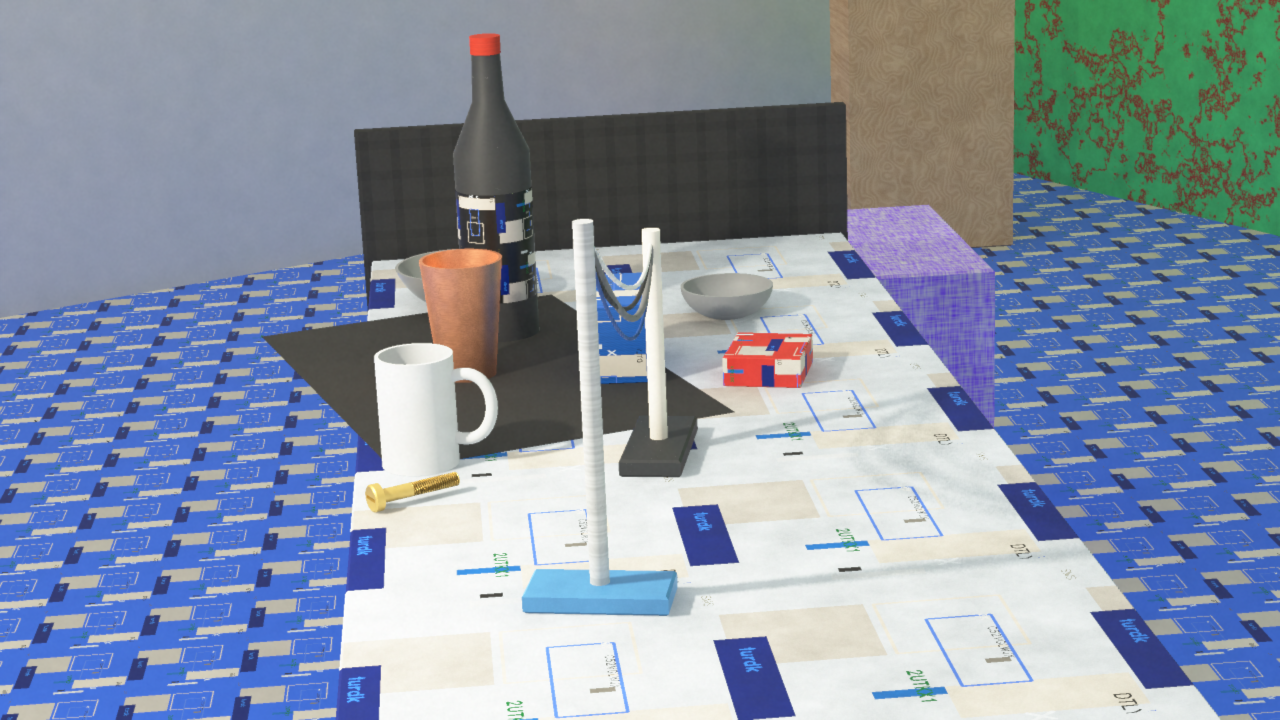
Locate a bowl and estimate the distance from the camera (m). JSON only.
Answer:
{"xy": [726, 294], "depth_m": 2.357}

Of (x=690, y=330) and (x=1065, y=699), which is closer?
(x=1065, y=699)

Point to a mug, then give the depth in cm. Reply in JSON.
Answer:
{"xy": [424, 408], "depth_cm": 186.9}

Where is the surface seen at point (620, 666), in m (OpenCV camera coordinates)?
(-0.013, 0.204, 1.505)

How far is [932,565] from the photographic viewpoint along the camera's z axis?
165.3cm

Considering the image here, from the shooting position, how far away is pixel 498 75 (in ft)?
7.257

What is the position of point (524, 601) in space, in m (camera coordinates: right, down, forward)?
(-0.081, 0.170, 1.594)

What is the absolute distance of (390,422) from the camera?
6.164 feet

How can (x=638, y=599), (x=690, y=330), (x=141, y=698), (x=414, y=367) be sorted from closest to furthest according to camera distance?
(x=638, y=599), (x=414, y=367), (x=690, y=330), (x=141, y=698)

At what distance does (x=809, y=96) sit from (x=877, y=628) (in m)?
4.592

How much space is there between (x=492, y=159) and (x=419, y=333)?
21.0 centimetres

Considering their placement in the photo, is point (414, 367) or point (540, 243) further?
point (540, 243)

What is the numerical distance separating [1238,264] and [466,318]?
3.290 m

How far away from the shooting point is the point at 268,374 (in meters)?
4.514

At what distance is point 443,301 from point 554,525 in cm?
40.5

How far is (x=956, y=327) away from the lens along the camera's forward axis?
325.4cm

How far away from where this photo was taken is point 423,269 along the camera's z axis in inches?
83.03

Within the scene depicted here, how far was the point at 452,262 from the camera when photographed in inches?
85.07

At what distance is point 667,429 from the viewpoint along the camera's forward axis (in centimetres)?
193.0
